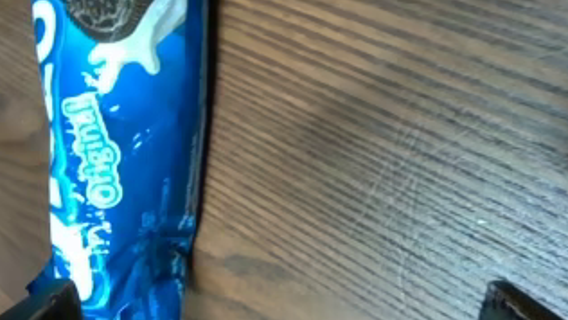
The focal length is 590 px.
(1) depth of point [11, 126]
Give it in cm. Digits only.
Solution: 24
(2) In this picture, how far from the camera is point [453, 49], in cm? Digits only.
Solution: 12
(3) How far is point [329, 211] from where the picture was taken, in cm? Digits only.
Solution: 15
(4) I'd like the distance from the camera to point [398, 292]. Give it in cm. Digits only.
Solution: 15
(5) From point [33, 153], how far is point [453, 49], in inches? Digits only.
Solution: 7
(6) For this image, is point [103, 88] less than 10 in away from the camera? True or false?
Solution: True.
